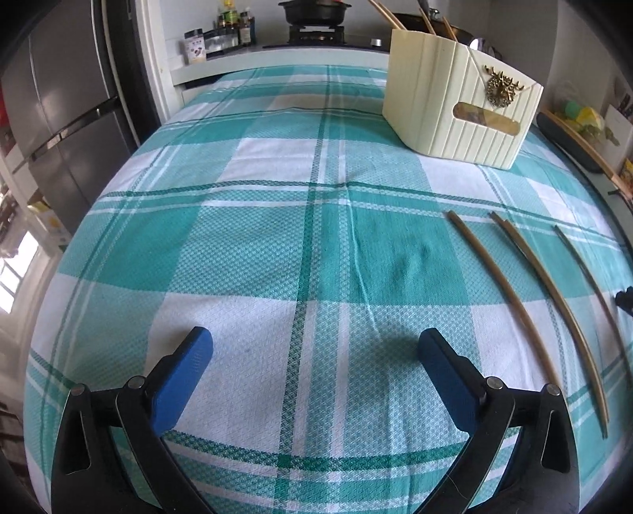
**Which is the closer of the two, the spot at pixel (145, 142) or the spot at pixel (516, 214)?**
the spot at pixel (516, 214)

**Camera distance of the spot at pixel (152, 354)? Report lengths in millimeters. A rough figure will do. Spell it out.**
one hundred two millimetres

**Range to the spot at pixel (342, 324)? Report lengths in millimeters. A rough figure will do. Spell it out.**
one hundred sixteen millimetres

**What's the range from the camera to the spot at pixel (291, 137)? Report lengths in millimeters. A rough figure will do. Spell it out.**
two hundred twenty-five millimetres

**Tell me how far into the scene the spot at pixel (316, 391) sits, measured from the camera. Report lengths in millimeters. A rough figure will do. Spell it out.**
ninety-seven millimetres

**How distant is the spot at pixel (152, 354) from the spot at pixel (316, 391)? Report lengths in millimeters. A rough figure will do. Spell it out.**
eighty-eight millimetres

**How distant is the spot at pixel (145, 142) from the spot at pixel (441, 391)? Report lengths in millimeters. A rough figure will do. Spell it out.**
four hundred five millimetres

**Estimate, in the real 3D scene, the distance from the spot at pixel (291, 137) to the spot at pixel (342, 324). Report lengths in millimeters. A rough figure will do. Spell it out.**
one hundred ninety-five millimetres

